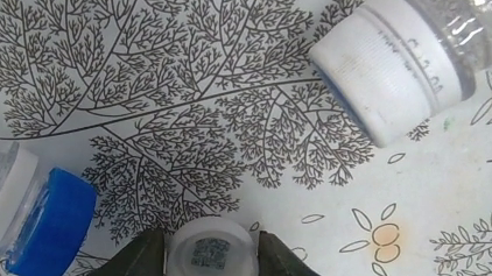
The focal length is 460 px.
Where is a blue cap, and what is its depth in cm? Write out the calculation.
Position in the image: (51, 238)
Endpoints: (28, 216), (81, 243)
Apparent size = √((81 − 28)² + (243 − 216)²) = 59 px
Physical size ≈ 1.4 cm
Distance = focal length × physical size / apparent size = 460 × 1.4 / 59 = 10.9 cm
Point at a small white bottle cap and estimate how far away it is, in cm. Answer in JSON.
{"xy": [212, 253], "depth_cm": 14.7}
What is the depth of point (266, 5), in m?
0.12
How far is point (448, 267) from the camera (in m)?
0.17
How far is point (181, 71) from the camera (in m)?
0.13
